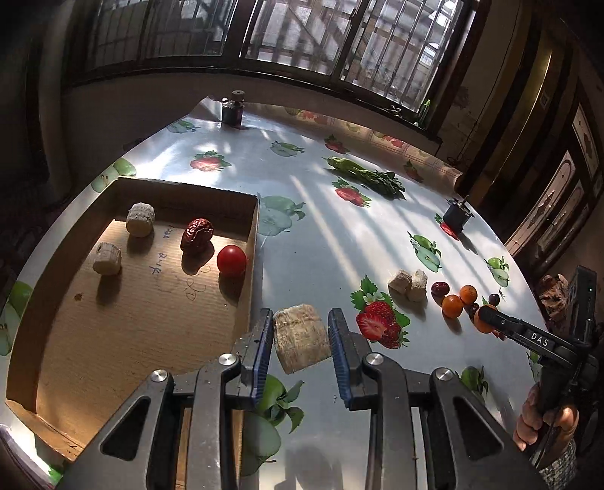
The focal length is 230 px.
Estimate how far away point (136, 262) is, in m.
0.20
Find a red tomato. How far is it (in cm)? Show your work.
Pixel: (231, 261)
Endpoints: (231, 244), (231, 276)
Size in pixels = 276 - 244 = 32 px
Real size ≈ 3.1 cm
Distance = focal length · real size / size in pixels = 230 · 3.1 / 32 = 22.3 cm
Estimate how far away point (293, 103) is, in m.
1.07
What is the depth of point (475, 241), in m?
0.49
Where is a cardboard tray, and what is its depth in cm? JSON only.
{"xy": [124, 341], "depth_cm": 14.4}
